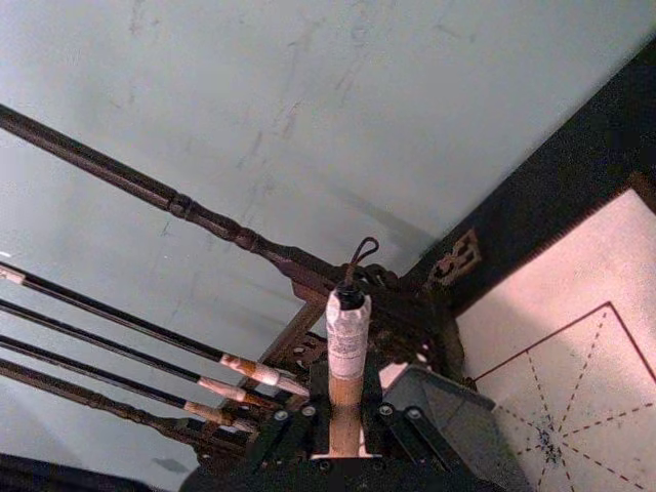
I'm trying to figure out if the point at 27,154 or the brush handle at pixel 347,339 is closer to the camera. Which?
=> The brush handle at pixel 347,339
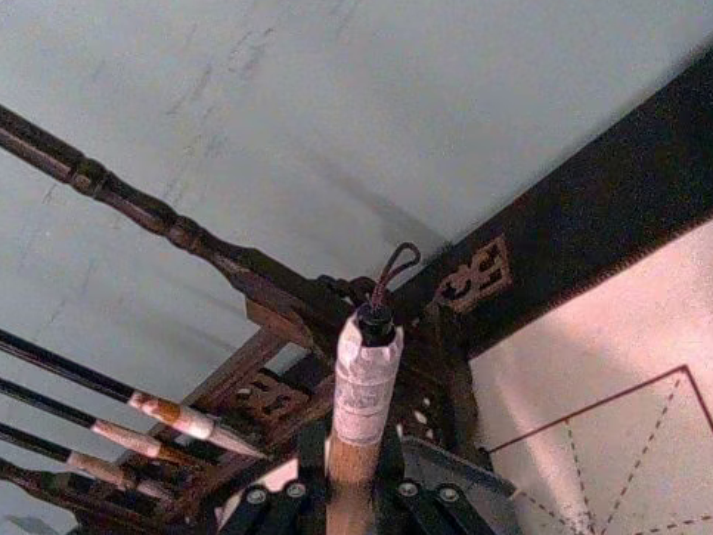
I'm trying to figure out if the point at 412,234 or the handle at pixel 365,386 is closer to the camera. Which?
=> The handle at pixel 365,386
